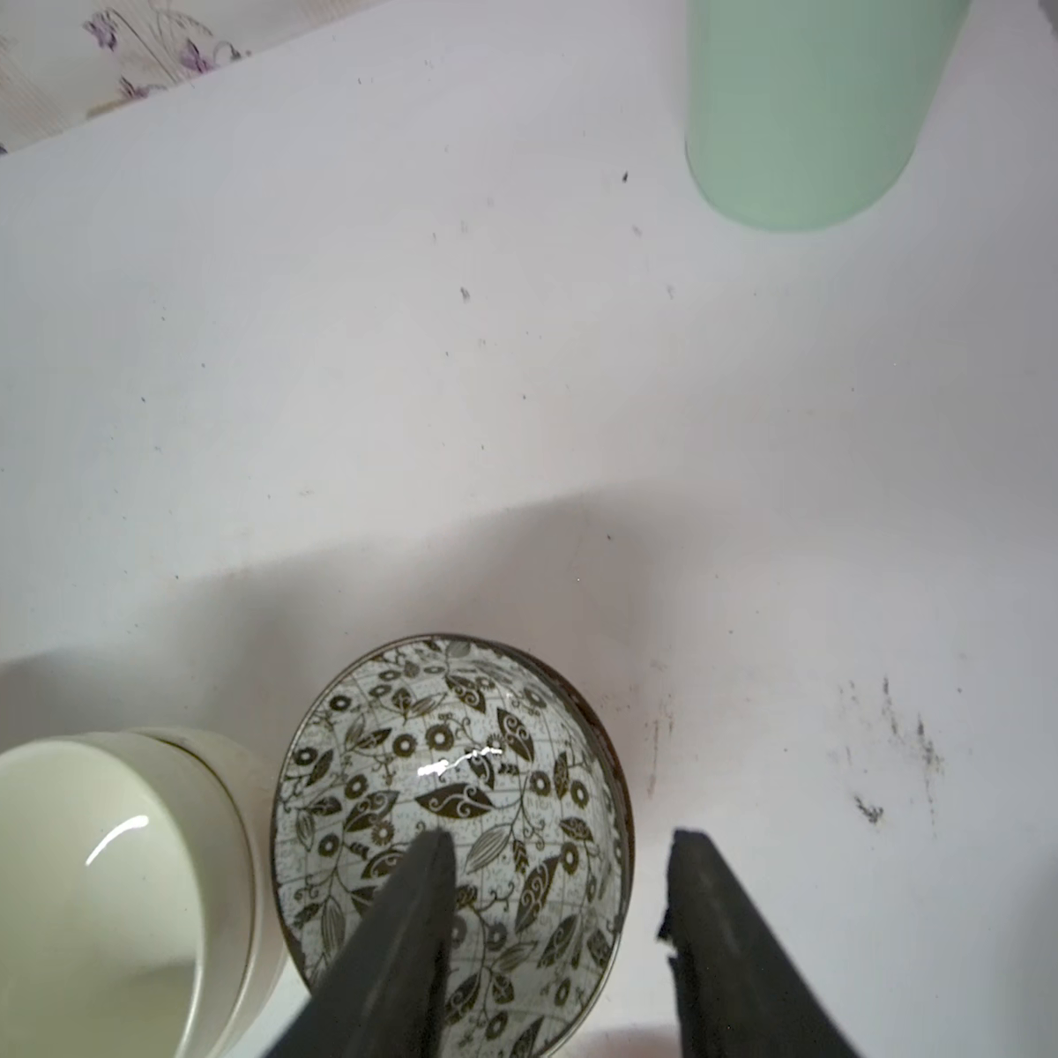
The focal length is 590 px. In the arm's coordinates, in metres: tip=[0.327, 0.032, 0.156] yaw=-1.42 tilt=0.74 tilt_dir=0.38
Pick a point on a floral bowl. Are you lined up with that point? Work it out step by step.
Floral bowl: at (447, 736)
Where the gripper would land if lowered vertically: (614, 784)
Offset right in the picture ≈ -0.067 m
Offset up in the picture ≈ 0.010 m
Picture right, in the arm's axes = (cos(yaw), sin(yaw)) = (cos(-1.42), sin(-1.42)) = (0.150, -0.989)
Picture up, in the arm's axes = (-sin(yaw), cos(yaw)) = (0.989, 0.150)
Move = offset right × picture right + offset up × picture up = -0.067 × (0.150, -0.989) + 0.010 × (0.989, 0.150) = (0.000, 0.068) m
New position = tip + move = (0.327, 0.032) + (0.000, 0.068) = (0.327, 0.100) m
Distance to move = √(0.000² + 0.068²) = 0.068 m
Lined up (within 0.02 m)? 0.068 ≥ 0.02, so no
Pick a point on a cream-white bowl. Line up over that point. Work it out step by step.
Cream-white bowl: at (77, 916)
Where the gripper would land if lowered vertically: (614, 784)
Offset right in the picture ≈ -0.194 m
Offset up in the picture ≈ -0.048 m
Picture right, in the arm's axes = (cos(yaw), sin(yaw)) = (cos(-1.42), sin(-1.42)) = (0.150, -0.989)
Picture up, in the arm's axes = (-sin(yaw), cos(yaw)) = (0.989, 0.150)
Move = offset right × picture right + offset up × picture up = -0.194 × (0.150, -0.989) + (-0.048) × (0.989, 0.150) = (-0.077, 0.185) m
New position = tip + move = (0.327, 0.032) + (-0.077, 0.185) = (0.250, 0.217) m
Distance to move = √((-0.077)² + 0.185²) = 0.200 m
Lined up already (within 0.02 m)? 0.200 ≥ 0.02, so no
